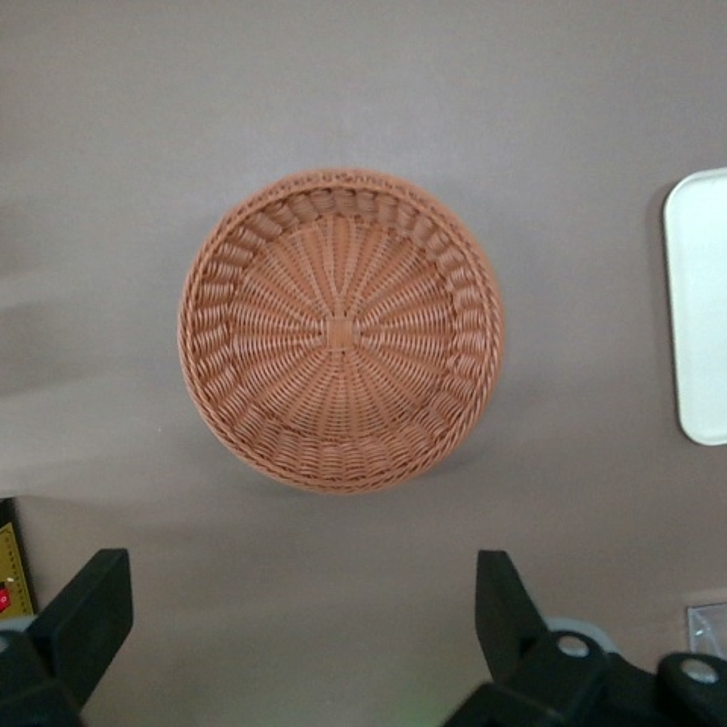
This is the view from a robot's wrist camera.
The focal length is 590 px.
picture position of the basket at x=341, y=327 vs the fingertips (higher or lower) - Higher.
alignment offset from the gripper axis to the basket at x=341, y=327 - 0.004 metres to the right, then 0.026 metres up.
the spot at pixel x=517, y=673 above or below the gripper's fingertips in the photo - Below.
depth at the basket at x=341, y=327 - 0.569 metres.
